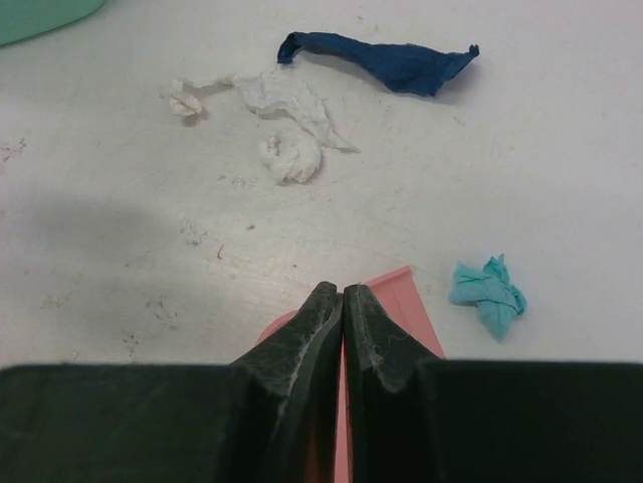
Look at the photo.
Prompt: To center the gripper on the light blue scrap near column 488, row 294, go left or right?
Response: Right

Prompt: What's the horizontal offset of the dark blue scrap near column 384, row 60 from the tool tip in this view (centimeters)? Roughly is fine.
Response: Right 3 centimeters

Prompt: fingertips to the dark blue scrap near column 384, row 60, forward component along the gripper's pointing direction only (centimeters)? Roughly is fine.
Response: About 24 centimeters

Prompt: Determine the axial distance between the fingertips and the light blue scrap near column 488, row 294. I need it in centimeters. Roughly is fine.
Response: About 8 centimeters

